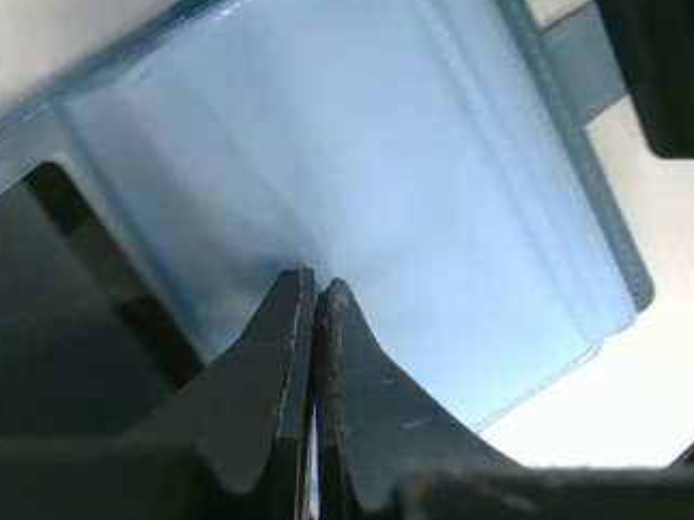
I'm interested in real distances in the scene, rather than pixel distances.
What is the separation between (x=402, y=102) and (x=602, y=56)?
51 millimetres

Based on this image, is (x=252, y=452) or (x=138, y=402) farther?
(x=138, y=402)

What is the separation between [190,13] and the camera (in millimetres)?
133

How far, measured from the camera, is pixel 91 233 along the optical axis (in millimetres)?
129

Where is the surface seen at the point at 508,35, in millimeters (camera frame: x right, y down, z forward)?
(29, -41, 150)

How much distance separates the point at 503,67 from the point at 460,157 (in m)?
0.018

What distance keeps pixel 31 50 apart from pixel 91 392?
0.054 meters

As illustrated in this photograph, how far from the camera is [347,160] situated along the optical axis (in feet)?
0.469

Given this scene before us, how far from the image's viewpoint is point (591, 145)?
0.165 meters

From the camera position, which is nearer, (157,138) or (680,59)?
(157,138)

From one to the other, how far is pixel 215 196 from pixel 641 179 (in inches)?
3.73

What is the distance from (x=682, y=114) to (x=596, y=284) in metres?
0.037

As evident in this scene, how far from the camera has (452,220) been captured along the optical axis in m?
0.154

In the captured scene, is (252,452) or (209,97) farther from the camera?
(209,97)

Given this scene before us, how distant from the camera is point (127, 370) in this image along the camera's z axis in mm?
133

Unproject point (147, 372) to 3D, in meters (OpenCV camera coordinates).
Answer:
(-0.032, 0.018, 0.134)

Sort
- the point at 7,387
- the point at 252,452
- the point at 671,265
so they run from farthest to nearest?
the point at 671,265 → the point at 7,387 → the point at 252,452

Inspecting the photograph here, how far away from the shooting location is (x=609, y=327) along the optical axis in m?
0.178

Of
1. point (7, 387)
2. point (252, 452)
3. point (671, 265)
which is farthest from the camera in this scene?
point (671, 265)

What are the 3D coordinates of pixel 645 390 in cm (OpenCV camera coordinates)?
(6.8, 2.9, 19.7)

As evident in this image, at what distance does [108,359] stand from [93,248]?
18 mm

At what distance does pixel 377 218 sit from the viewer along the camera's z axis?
0.485 ft

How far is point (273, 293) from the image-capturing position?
0.438ft
